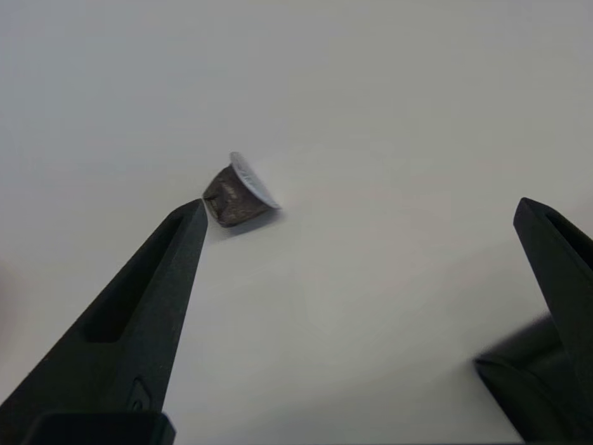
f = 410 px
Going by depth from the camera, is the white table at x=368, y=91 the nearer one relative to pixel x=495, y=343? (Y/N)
N
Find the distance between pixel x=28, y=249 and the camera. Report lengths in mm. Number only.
219
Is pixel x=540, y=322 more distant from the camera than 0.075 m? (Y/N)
Y
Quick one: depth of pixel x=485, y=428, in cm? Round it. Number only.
17
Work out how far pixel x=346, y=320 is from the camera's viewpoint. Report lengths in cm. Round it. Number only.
20
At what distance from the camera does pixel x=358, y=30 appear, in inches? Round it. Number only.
10
